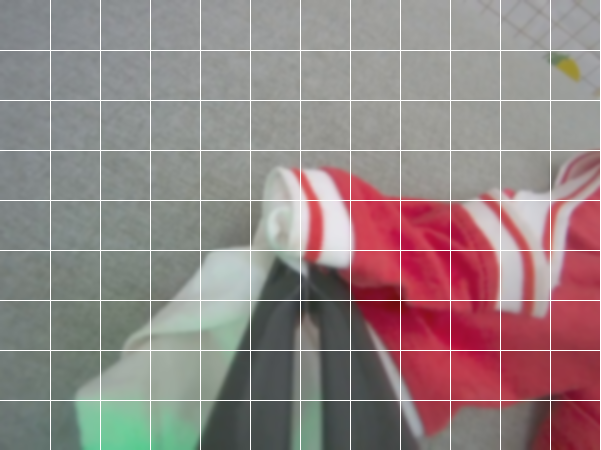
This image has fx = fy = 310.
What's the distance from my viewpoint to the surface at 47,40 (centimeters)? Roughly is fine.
13 cm.
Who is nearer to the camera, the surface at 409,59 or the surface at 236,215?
The surface at 236,215.
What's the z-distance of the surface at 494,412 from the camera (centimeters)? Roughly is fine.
12 cm.
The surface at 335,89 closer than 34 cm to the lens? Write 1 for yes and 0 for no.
1
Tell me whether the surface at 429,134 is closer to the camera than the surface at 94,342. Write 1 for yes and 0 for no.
0
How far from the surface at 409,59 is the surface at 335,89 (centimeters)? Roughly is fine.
7 cm.
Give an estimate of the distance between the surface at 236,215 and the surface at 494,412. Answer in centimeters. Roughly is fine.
13 cm.
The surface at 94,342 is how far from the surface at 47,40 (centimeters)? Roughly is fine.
13 cm.
